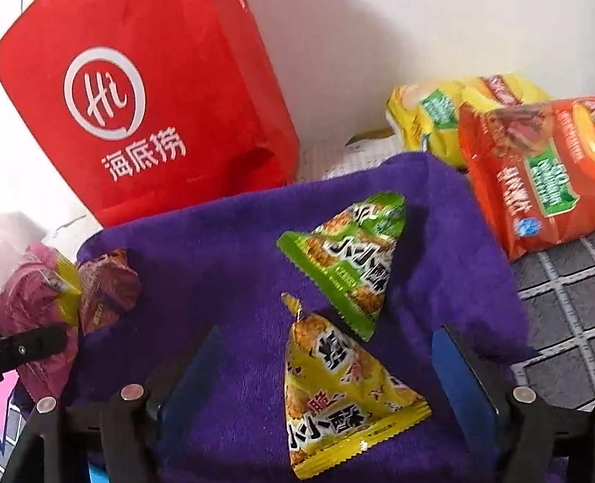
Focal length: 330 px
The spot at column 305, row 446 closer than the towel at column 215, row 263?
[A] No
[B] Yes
[B] Yes
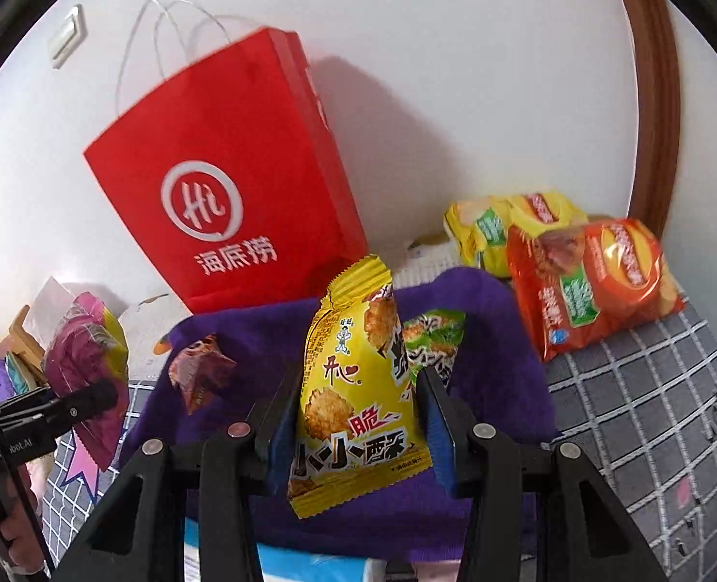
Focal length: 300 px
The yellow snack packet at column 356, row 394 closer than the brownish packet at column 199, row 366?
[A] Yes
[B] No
[A] Yes
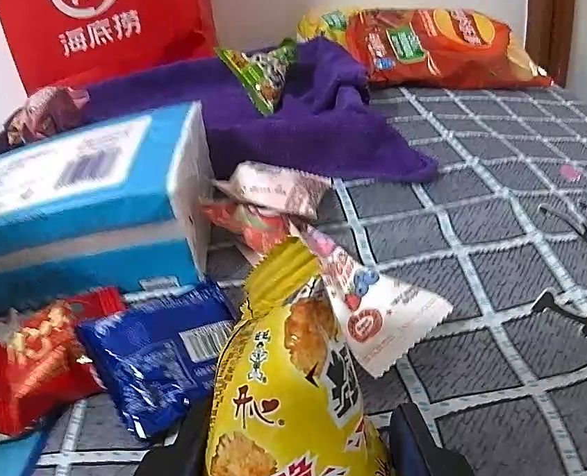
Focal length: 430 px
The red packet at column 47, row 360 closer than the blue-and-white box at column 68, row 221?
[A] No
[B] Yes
[B] Yes
